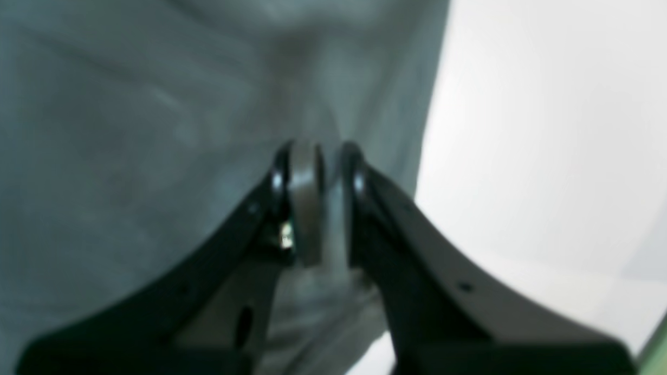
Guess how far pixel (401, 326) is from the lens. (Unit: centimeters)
roughly 7.8 cm
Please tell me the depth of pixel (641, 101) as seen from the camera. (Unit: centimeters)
roughly 16.3 cm
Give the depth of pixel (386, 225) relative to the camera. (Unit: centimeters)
roughly 7.9 cm
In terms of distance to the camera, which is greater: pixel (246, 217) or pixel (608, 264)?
pixel (608, 264)
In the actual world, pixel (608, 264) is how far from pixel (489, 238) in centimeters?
roughly 10.0 cm
